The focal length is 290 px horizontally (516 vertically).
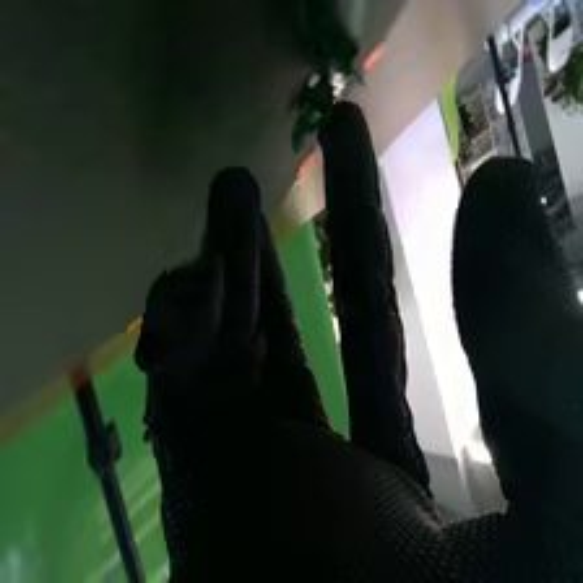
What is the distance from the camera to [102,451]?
38.0 centimetres

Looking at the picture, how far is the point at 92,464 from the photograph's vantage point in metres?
0.378

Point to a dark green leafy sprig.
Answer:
(311, 105)
